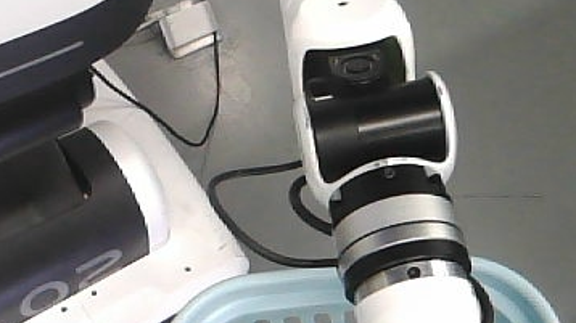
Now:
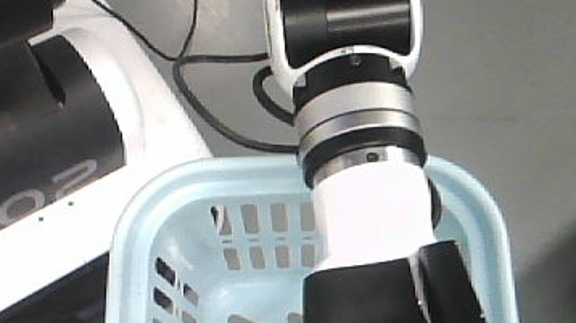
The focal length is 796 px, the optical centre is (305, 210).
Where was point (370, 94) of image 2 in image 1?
[408, 206]
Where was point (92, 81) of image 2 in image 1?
[117, 172]
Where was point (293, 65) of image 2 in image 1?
[328, 179]
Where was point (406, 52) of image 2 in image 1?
[441, 158]
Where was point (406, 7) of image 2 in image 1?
[438, 114]
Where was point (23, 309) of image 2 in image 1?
out of view
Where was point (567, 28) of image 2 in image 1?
out of view
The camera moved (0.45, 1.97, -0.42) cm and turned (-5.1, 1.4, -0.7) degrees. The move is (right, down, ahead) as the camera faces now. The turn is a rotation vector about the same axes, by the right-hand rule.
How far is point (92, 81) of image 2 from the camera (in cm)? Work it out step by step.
Match in image 1: (117, 172)
Lens distortion: small
Corrected for the turn = (117, 172) rotated by (5.1, -1.4, 0.7) degrees = (96, 98)
Parallax in y = 98 - 81 = 17 px
Pixels from centre = 98 - 210 = -112 px
Depth = (focal length * move down - pixels from centre * move ahead) / parallax = (796 * 1.97 - (-112) * (-0.42)) / 17 = (1568.12 - 47.04) / 17 = 1521.08 / 17 = 89.5 cm
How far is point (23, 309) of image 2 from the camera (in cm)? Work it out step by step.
Match in image 1: out of view, so can't triangulate
Depth by eye: about 95.2 cm
